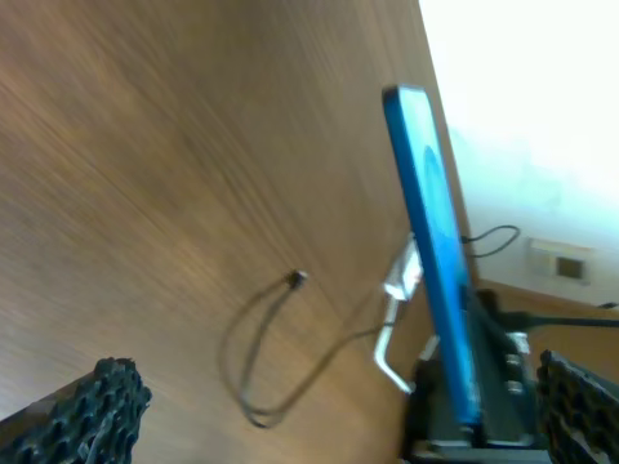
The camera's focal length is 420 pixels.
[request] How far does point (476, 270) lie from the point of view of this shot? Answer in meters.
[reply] 1.065 meters
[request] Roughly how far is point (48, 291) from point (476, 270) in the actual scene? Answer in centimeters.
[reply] 98.7 centimeters
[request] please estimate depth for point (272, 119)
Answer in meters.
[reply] 0.413 meters
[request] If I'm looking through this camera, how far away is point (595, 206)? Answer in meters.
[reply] 0.700 meters
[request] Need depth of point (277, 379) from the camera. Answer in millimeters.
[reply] 503 millimeters
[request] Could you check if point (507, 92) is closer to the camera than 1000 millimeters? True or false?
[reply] True
